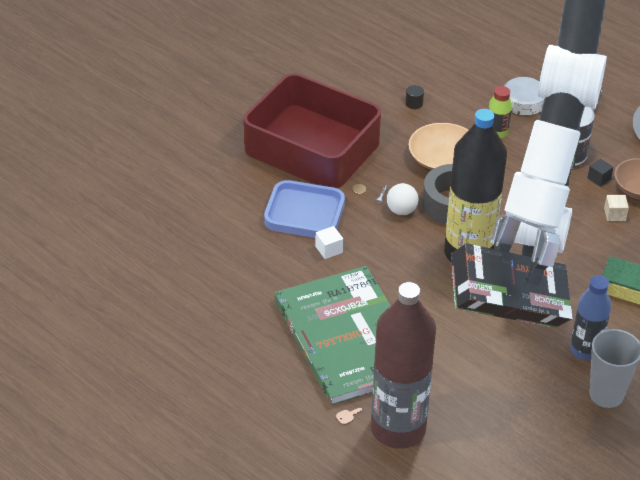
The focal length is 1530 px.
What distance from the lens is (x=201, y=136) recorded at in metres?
2.907

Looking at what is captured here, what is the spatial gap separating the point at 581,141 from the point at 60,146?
972mm

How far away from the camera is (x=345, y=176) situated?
2807mm

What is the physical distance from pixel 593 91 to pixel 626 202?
687 millimetres

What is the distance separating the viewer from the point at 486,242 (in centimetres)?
262.7

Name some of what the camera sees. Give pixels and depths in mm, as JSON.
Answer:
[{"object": "cube", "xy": [616, 207], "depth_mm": 2732}, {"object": "bin", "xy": [312, 130], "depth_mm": 2919}]

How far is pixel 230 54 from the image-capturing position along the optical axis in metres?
3.090

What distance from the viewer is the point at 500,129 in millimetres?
2901

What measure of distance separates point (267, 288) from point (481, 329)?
1.220 feet

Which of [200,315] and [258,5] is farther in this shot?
[258,5]

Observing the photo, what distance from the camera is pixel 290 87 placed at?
294.0 centimetres

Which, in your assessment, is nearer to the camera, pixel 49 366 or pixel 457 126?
pixel 49 366

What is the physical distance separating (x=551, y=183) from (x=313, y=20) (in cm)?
118.5

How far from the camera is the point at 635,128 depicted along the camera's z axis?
291.7 cm

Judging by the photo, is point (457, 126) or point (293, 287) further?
point (457, 126)

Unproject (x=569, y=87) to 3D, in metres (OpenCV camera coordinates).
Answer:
(0.342, -0.209, 2.098)

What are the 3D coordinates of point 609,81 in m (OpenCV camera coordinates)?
(0.577, -0.316, 3.044)

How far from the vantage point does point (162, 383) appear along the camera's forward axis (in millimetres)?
2468
